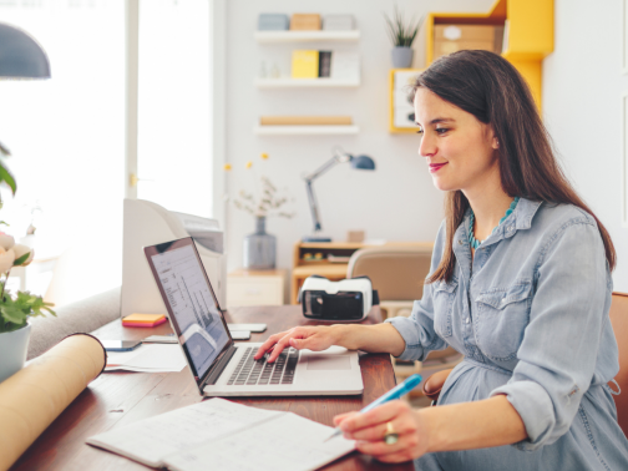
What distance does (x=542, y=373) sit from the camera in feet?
2.39

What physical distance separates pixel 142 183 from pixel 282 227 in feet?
4.52

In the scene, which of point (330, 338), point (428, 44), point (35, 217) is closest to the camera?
point (330, 338)

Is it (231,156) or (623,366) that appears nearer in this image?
(623,366)

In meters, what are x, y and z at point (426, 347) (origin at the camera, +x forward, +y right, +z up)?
(1.14, 0.25, -0.25)

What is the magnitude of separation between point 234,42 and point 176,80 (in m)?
0.79

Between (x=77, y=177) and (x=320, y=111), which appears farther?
(x=320, y=111)

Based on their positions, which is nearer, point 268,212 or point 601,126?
point 601,126

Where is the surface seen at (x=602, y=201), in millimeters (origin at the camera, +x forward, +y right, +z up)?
(2271, 1289, 153)

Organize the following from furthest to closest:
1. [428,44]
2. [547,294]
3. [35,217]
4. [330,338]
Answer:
[428,44] > [35,217] > [330,338] > [547,294]

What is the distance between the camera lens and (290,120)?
11.7 ft

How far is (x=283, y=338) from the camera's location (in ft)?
3.36

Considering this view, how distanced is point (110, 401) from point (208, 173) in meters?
2.90

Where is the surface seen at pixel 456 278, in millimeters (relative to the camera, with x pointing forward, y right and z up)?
(1080, 300, -90)

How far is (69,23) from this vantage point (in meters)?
2.16

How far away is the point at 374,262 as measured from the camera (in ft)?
7.13

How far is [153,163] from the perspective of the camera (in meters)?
2.71

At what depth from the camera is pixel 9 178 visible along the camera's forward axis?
25.9 inches

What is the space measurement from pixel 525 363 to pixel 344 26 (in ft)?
10.6

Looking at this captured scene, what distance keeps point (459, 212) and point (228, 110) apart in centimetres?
287

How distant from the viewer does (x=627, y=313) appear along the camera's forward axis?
3.57 ft

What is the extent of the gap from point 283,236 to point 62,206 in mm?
1853

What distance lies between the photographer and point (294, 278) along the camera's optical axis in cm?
314
